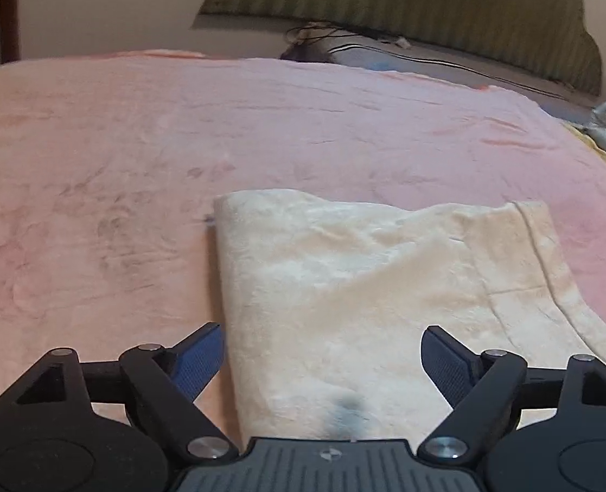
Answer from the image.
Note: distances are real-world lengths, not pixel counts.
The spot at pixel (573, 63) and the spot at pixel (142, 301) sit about 227.0 cm from each other.
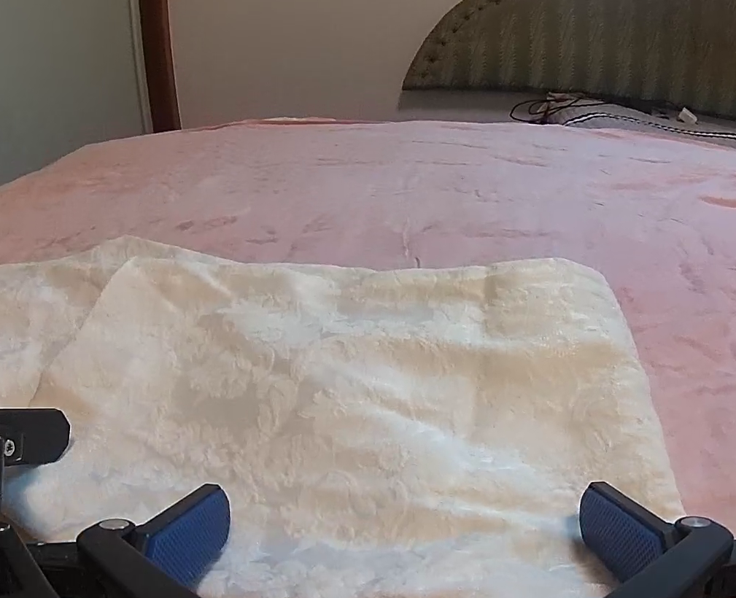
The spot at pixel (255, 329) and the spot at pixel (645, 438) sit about 15.4 cm from each other.
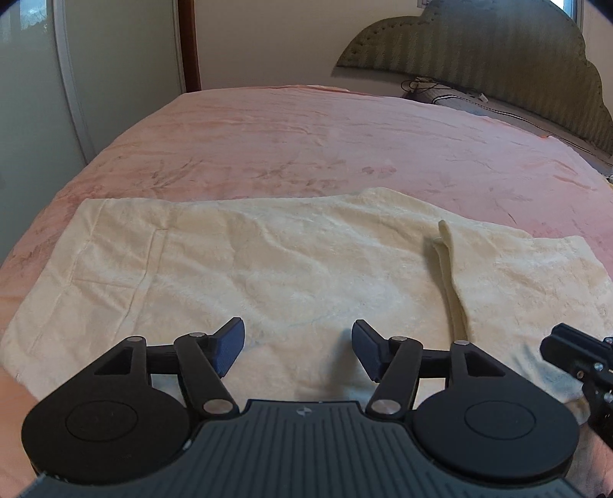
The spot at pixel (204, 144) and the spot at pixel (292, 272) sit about 27.0 cm from each other.
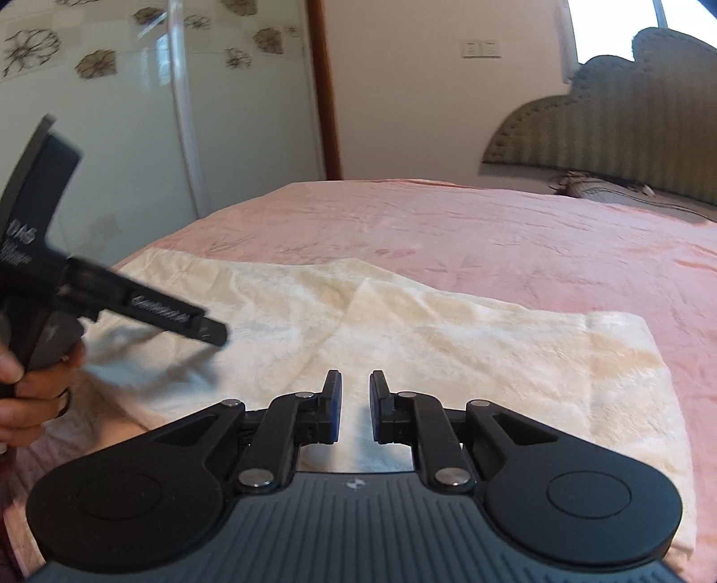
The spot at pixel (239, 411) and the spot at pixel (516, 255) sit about 37.4 cm from each other.
